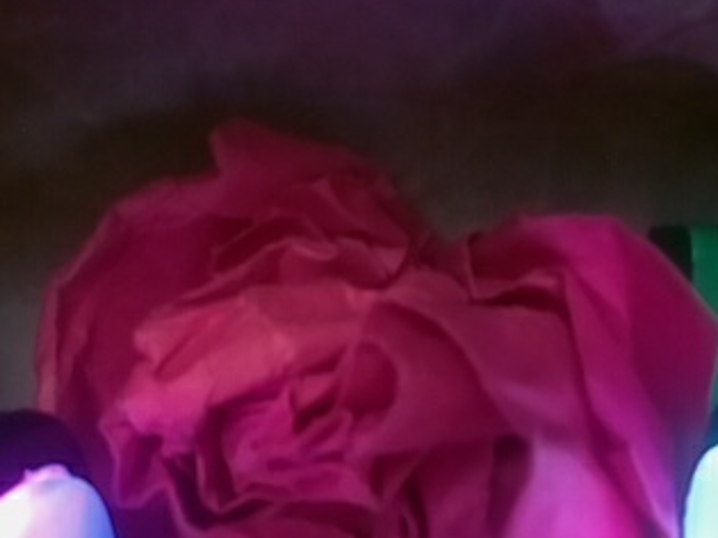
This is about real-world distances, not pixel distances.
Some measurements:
<question>I want to know how far the spot at pixel [477, 58] is from the spot at pixel [493, 169].</question>
<answer>Roughly 17 millimeters</answer>
<question>what's the real distance the spot at pixel [64, 78] to the spot at pixel [128, 33]</question>
<answer>Roughly 9 millimeters</answer>
<question>Give me the direct distance from the spot at pixel [568, 60] to the spot at pixel [402, 144].</question>
<answer>Roughly 21 millimeters</answer>
<question>From this vantage point, how far off is the spot at pixel [477, 58]?</question>
<answer>Roughly 79 millimeters</answer>
